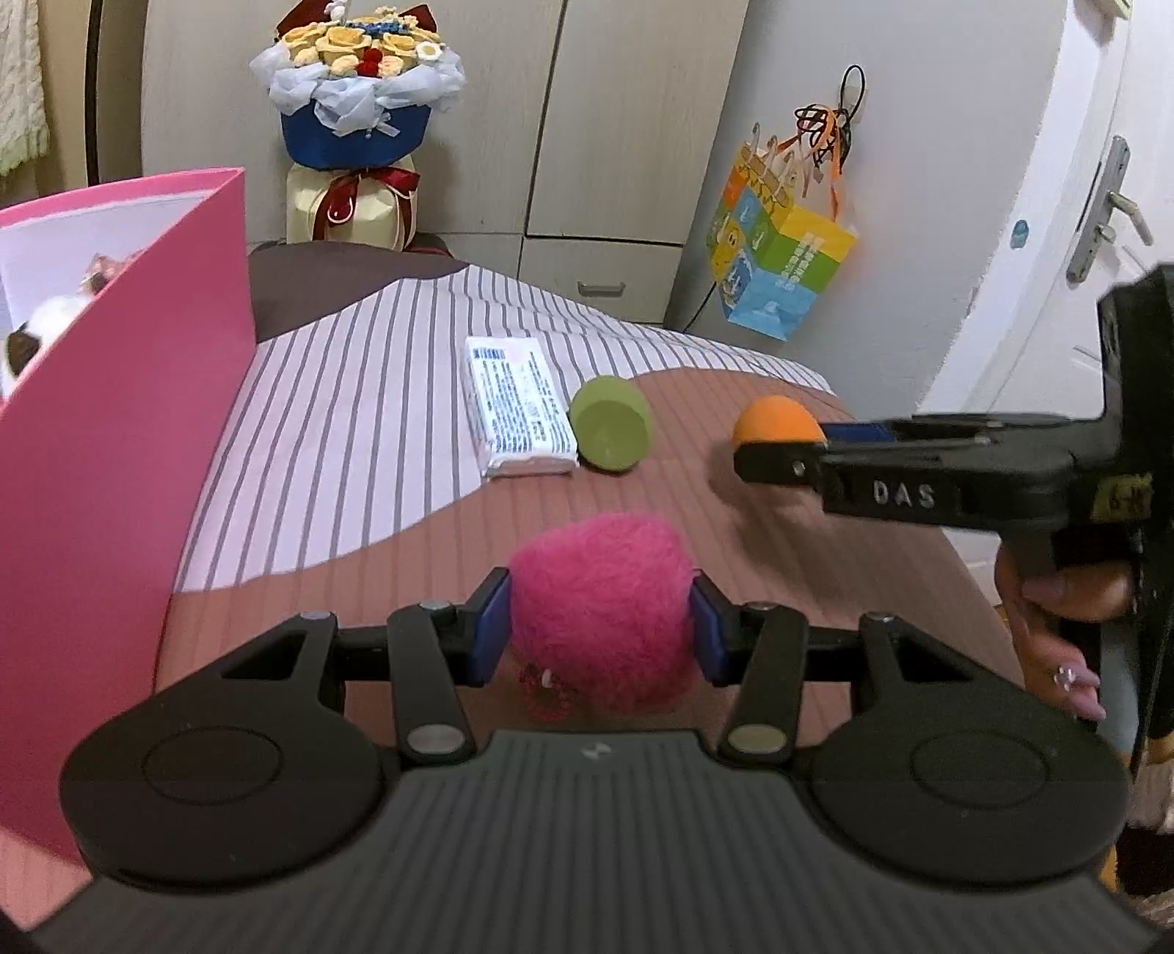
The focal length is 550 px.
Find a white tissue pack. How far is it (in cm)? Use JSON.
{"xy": [518, 408], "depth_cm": 24.5}
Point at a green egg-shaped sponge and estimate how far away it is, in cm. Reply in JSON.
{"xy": [611, 434], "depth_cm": 24.7}
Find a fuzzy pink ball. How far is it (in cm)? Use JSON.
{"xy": [602, 617], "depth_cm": 12.9}
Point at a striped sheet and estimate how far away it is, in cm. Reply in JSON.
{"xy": [353, 426], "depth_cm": 24.4}
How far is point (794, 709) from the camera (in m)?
0.066
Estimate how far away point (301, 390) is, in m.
0.257
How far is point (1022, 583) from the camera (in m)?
0.154
